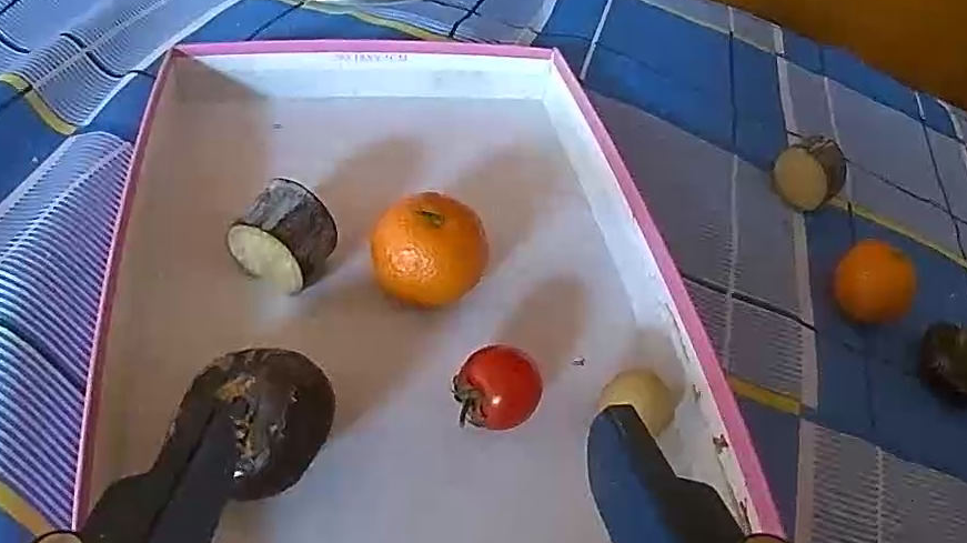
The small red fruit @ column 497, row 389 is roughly 2.7 centimeters across.
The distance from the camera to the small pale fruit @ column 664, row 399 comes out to 20.2 centimeters.
